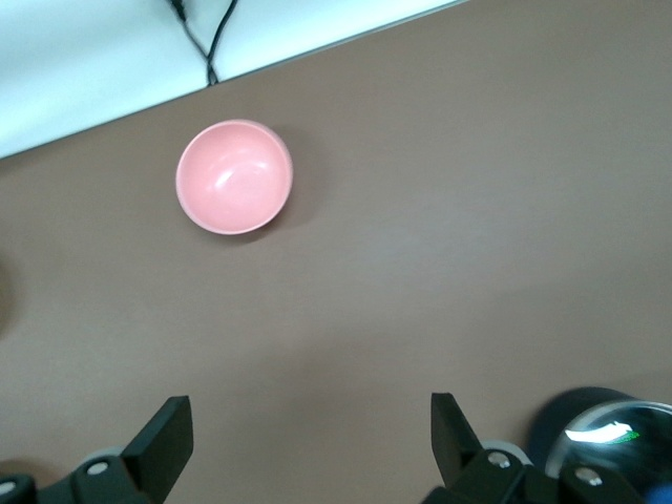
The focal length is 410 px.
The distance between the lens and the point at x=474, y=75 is 0.50 m.
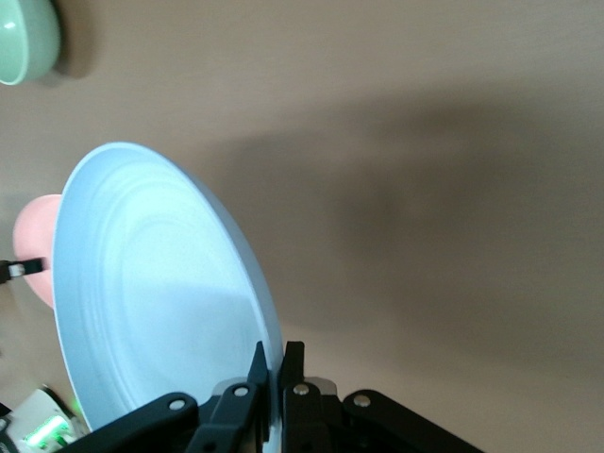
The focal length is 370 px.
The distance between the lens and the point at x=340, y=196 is 0.30 m.
